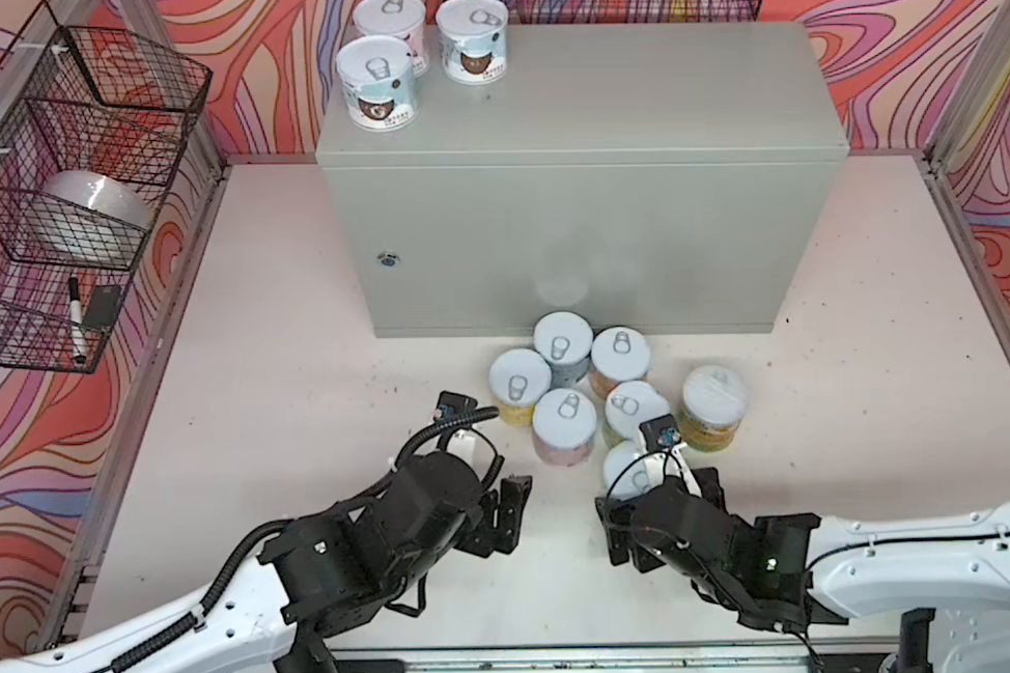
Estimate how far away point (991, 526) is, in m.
0.500
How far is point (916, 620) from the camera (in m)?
0.679
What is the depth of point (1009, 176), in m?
1.115
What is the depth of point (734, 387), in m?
0.894
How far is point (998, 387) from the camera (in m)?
0.993
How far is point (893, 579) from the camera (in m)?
0.557
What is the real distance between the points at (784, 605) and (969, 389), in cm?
53.8
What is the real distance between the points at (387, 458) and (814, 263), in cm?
74.6
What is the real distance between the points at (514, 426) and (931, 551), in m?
0.503
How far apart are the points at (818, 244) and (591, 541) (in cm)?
55.7
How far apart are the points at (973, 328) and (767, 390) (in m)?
0.322
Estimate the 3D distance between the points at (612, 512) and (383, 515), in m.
0.259
